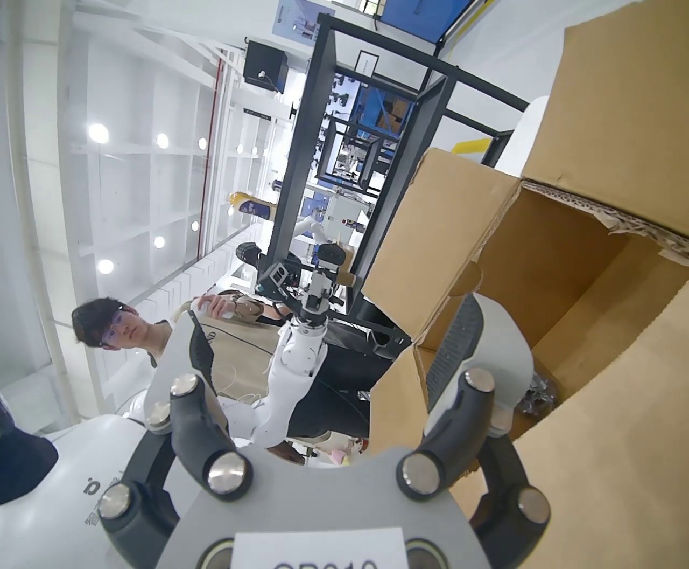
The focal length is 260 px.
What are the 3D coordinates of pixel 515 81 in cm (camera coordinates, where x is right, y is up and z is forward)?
(116.3, 135.1, 158.2)

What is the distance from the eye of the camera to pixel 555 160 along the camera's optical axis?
189 mm

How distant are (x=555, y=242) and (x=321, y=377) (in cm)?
84.0

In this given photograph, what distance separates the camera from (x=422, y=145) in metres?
0.70

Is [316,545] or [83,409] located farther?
[83,409]

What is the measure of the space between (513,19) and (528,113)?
93.99 inches

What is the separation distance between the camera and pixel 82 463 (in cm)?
33.9

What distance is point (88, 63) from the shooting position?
9.568 ft

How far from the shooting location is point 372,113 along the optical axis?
3.08 metres

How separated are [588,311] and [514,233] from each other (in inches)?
5.58

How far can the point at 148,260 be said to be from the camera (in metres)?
4.86

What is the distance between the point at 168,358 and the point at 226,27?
478.3 centimetres

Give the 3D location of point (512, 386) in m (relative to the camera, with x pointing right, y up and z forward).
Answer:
(0.053, -0.031, 0.078)

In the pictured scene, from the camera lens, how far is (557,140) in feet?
0.61

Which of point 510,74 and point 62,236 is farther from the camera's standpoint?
point 62,236

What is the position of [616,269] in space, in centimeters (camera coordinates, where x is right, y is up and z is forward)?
(30.4, 1.9, 26.5)

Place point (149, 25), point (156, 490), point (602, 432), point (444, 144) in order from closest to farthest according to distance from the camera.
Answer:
point (156, 490) < point (602, 432) < point (444, 144) < point (149, 25)

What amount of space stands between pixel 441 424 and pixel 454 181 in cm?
27.9

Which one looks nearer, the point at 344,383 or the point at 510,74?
the point at 344,383

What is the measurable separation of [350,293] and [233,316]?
18.18 inches

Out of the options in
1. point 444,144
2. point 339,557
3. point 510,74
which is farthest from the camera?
point 444,144

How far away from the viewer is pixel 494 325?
83 mm

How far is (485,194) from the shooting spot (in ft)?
0.87
